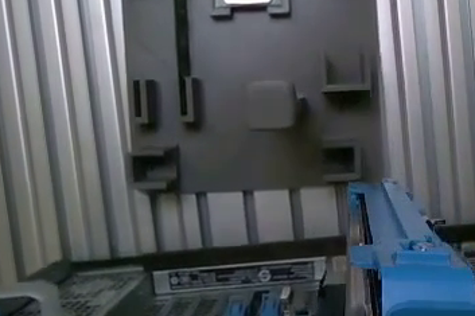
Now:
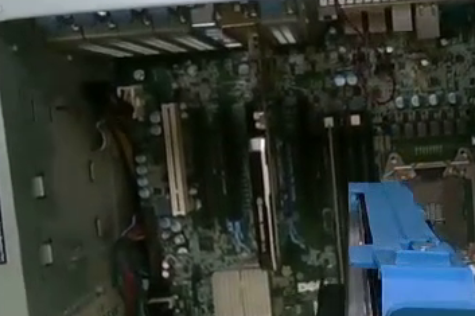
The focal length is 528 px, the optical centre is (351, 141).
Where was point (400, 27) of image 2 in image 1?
hidden
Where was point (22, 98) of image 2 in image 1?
out of view
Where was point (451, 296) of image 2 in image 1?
on the gripper
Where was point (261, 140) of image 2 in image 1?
out of view
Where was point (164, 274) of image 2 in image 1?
out of view
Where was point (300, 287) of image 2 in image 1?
out of view
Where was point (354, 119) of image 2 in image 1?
out of view
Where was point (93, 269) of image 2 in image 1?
out of view
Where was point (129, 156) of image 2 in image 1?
out of view
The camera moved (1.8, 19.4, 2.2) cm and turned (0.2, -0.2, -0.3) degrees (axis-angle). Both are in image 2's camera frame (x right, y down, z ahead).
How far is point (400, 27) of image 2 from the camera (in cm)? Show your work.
In image 1: hidden, so can't triangulate
Depth by eye ≈ 38.4 cm
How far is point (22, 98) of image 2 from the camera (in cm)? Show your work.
In image 1: out of view, so can't triangulate
Depth by eye ≈ 28.2 cm
